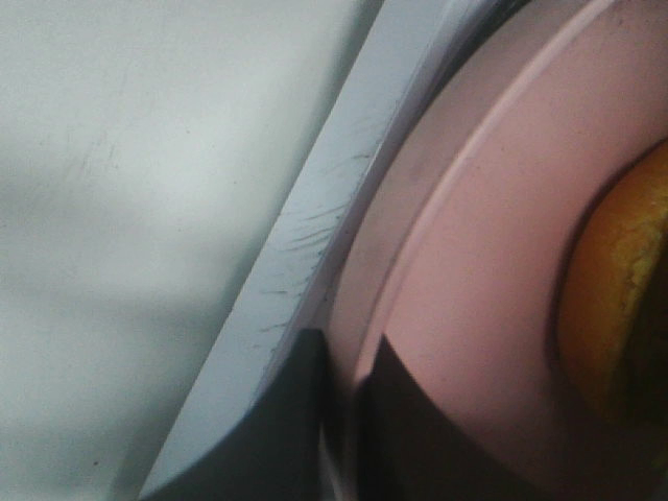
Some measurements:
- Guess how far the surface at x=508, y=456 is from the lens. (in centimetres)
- 15 cm.
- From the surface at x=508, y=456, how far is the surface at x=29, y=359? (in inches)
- 6 in.
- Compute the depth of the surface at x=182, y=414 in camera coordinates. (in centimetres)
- 17 cm.
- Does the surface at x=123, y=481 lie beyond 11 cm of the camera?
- Yes.
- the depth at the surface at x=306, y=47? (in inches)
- 7 in.
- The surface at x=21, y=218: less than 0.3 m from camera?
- Yes.
